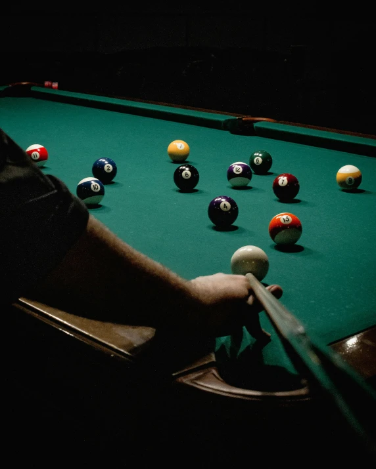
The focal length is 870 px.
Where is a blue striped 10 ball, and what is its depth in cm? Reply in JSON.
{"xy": [90, 191], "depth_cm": 171.5}
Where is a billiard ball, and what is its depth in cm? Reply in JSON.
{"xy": [250, 262], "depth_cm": 128.7}
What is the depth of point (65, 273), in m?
0.966
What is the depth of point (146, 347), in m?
1.066
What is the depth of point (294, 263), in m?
1.397
